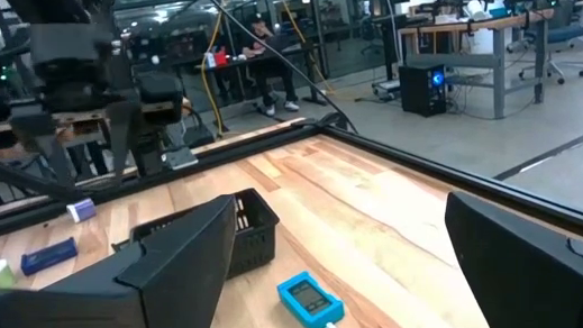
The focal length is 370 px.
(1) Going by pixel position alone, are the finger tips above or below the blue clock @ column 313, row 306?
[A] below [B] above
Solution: [B] above
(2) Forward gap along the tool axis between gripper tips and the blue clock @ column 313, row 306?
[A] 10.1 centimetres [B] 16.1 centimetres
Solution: [B] 16.1 centimetres
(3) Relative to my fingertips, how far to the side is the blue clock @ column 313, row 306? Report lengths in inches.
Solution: 0.5 inches to the left
